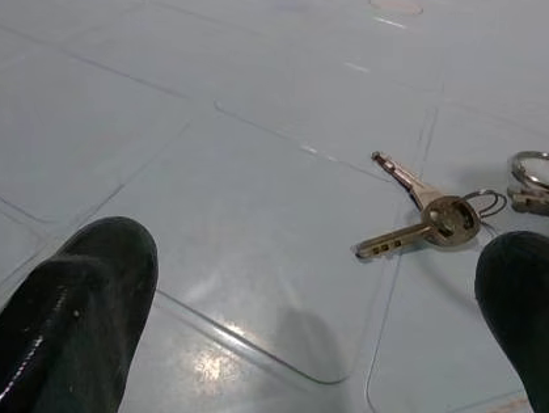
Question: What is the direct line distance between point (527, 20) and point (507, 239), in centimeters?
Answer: 43 centimeters.

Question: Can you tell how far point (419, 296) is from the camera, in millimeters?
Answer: 173 millimeters.

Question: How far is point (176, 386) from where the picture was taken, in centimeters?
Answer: 14 centimeters.

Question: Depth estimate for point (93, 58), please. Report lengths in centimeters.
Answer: 30 centimeters.

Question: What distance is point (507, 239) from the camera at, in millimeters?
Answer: 98 millimeters.

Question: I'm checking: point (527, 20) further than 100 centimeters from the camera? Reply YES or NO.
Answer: NO.

